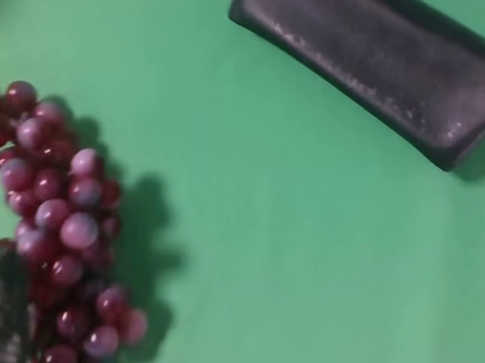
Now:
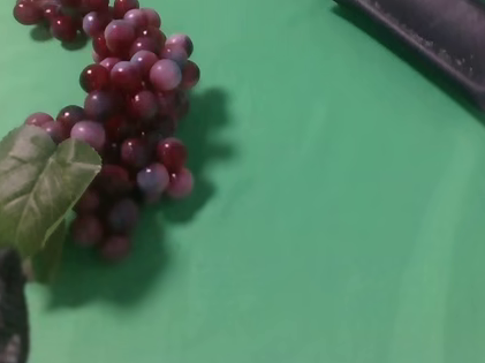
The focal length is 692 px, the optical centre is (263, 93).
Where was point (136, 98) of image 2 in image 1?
[56, 268]
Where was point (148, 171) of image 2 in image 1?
[93, 338]
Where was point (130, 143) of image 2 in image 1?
[65, 314]
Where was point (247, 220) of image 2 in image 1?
[212, 349]
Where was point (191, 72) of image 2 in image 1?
[111, 193]
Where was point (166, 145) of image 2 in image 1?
[105, 302]
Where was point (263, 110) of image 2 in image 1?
[204, 194]
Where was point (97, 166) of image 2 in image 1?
out of view
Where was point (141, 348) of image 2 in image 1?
out of view
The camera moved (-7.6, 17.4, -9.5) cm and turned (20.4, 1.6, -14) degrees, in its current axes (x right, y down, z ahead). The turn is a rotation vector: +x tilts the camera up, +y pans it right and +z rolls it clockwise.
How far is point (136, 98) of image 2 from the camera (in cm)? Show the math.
Match in image 1: (56, 268)
Lens distortion: small
With the camera's turn undone = (56, 268) rotated by (-20.4, -1.6, 14) degrees = (-76, 497)
Shift in y = 497 - 98 = 399 px
Pixels from centre = 497 - 93 = 404 px
Depth = (focal length * move down - pixels from centre * move ahead) / shift = (692 * 17.4 - 404 * (-9.5)) / 399 = (12040.8 - (-3838)) / 399 = 15878.8 / 399 = 39.8 cm
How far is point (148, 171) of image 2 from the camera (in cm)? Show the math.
Match in image 1: (93, 338)
Lens distortion: small
With the camera's turn undone = (93, 338) rotated by (-20.4, -1.6, 14) degrees = (-67, 604)
Shift in y = 604 - 171 = 433 px
Pixels from centre = 604 - 93 = 511 px
Depth = (focal length * move down - pixels from centre * move ahead) / shift = (692 * 17.4 - 511 * (-9.5)) / 433 = (12040.8 - (-4854.5)) / 433 = 16895.3 / 433 = 39.0 cm
